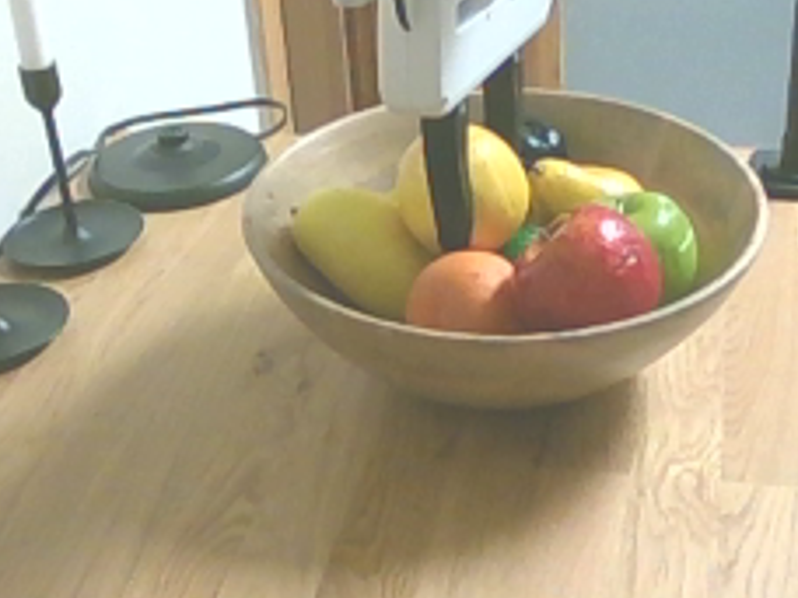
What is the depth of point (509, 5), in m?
0.79
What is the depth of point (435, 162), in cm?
77.3
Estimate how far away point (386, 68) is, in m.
0.71
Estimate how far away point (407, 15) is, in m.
0.69
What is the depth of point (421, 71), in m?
0.70
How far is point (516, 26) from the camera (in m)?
0.81
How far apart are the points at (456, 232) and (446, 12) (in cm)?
14.6
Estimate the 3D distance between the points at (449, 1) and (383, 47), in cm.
4.1
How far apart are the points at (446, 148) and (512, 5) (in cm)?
9.9
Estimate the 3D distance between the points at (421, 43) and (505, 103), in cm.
15.9
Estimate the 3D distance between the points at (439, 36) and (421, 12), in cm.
1.5
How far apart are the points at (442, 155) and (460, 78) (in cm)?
5.4
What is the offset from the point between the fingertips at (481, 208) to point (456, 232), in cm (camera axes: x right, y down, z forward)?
-1.7, 1.6, -4.3
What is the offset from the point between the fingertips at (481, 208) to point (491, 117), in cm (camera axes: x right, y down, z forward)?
0.7, -5.7, 1.6
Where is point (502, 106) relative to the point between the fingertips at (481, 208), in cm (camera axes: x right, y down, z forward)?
1.4, -6.3, 1.0
